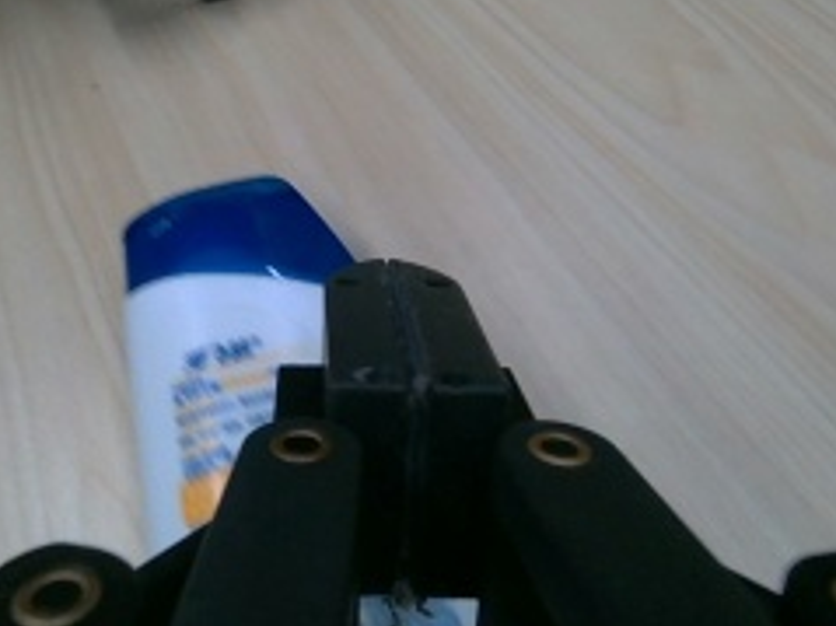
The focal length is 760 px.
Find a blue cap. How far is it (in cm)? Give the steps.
Position in the image: (243, 225)
Edges: (124, 235), (330, 227)
Apparent size = √((330 - 124)² + (235 - 227)²) = 206 px
Physical size ≈ 4.6 cm
Depth = focal length × physical size / apparent size = 760 × 4.6 / 206 = 17.0 cm
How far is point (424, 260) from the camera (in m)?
0.18
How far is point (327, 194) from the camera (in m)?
0.20
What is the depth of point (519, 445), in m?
0.07
